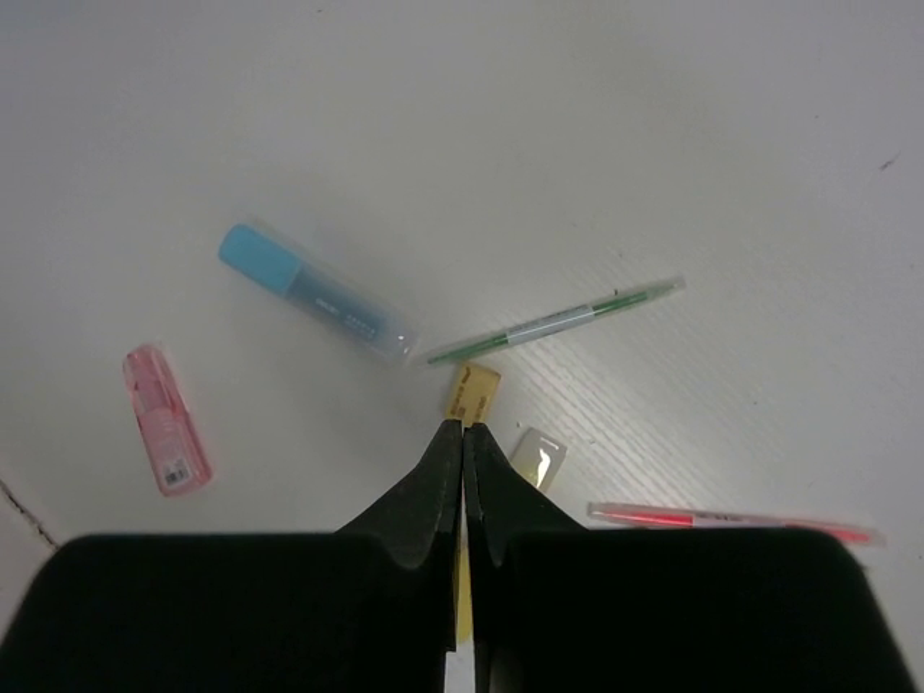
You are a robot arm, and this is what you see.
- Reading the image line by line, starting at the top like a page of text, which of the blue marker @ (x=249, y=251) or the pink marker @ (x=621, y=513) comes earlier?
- the blue marker
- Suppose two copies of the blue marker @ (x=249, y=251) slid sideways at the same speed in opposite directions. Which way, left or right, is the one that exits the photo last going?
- right
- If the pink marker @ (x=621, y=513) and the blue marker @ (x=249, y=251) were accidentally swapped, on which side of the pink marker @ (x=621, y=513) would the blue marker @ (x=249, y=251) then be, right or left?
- right
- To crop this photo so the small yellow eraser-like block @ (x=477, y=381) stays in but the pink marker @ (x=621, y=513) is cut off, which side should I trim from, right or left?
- right
